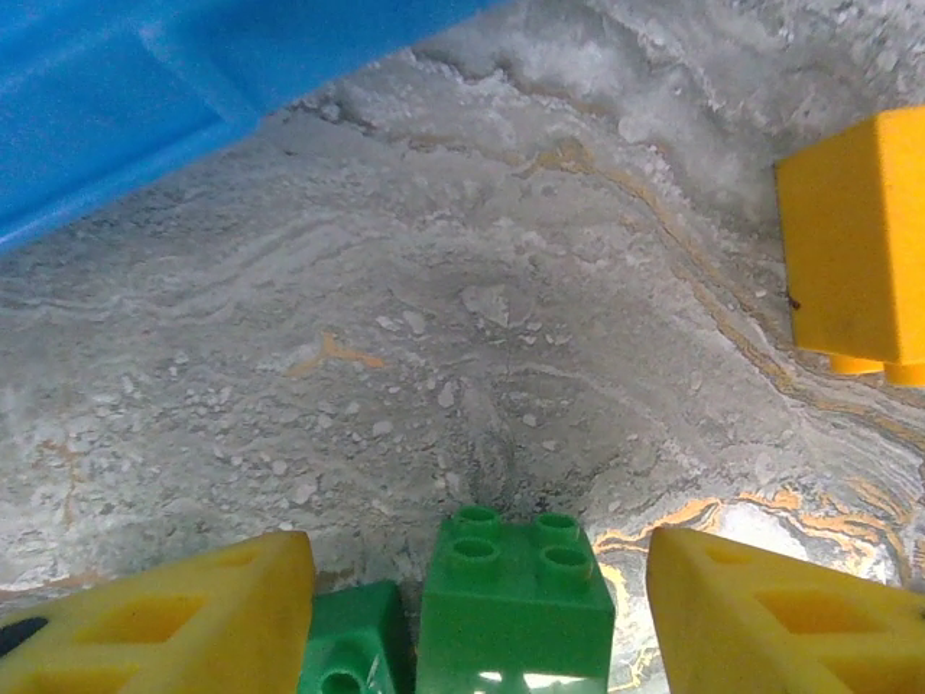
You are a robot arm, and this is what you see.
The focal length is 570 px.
Vertically, in the tool's frame, how far is it from the tool tip's line to the orange-yellow brick at (860, 246)? (Unit: centimetres) Return JSON. Use signs: + is up. Answer: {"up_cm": 4.7}
Estimate the left/right move needed to align the gripper with the green studded plastic brick at (515, 602). (Unit: centimetres) Return JSON. Count right as positive. Answer: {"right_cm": 0.6}
Could you tell me how far to the left or right the orange-yellow brick at (860, 246) is from the fingers? (Unit: centimetres) Return JSON. Count right as positive. Answer: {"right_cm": 6.3}
What's the vertical misalignment between the gripper heading and the green studded plastic brick at (515, 602), seen in the wrist cam? (Unit: centimetres) Return JSON. Count up as positive. Answer: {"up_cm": -0.5}
